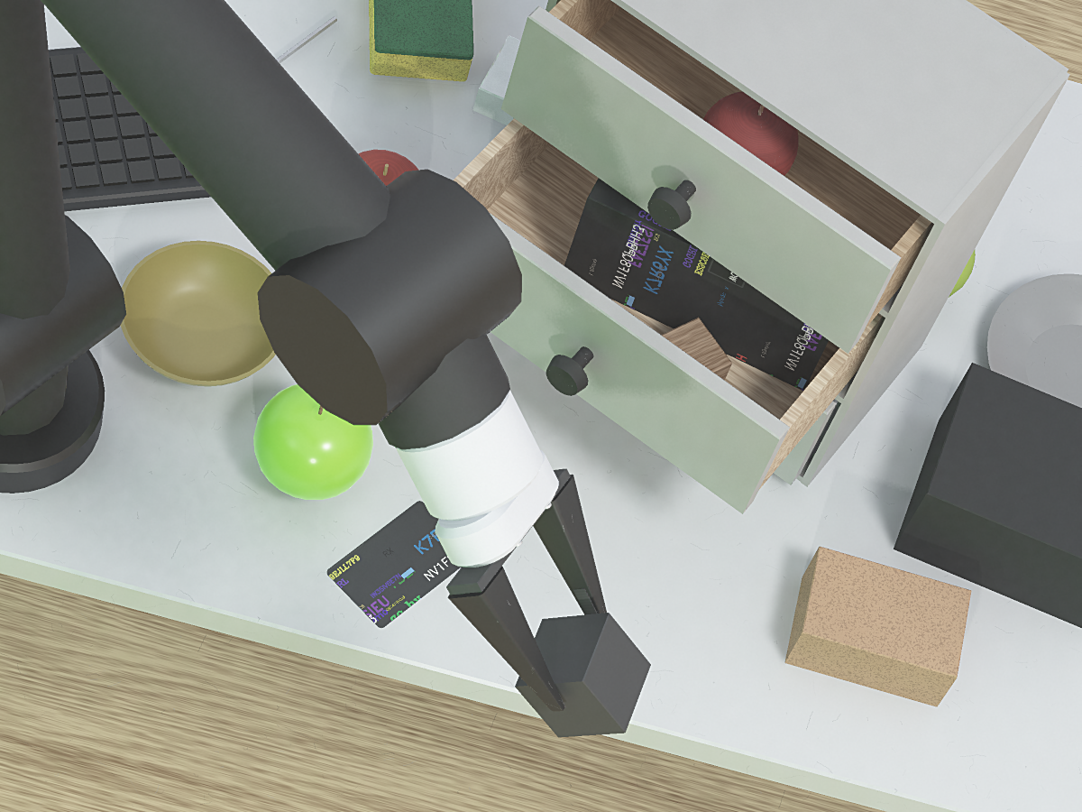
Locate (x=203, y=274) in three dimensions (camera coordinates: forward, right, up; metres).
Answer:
(2.054, -0.229, 0.089)

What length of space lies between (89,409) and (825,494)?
19.75 inches

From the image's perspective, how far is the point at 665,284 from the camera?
194.5 cm

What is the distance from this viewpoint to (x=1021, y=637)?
2.041 meters

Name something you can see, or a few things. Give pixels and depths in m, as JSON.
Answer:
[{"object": "bowl", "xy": [197, 313], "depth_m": 2.049}, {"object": "block", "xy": [589, 675], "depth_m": 1.601}]

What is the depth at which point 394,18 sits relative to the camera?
2.171 meters

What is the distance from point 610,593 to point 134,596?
1.022 feet

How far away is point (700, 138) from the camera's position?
5.949 feet

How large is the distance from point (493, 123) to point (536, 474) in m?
0.657

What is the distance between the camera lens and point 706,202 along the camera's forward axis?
6.074ft

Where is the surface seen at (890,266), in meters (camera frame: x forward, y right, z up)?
(1.788, 0.206, 0.082)

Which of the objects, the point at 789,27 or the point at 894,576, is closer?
the point at 789,27

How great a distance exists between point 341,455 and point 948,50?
46.1 centimetres

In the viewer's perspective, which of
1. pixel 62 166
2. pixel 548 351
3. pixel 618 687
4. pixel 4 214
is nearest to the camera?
pixel 618 687

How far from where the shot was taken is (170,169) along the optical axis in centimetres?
208.9

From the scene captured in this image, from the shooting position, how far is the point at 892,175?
5.948ft

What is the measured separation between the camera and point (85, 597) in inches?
116.03

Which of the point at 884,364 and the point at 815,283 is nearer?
the point at 815,283
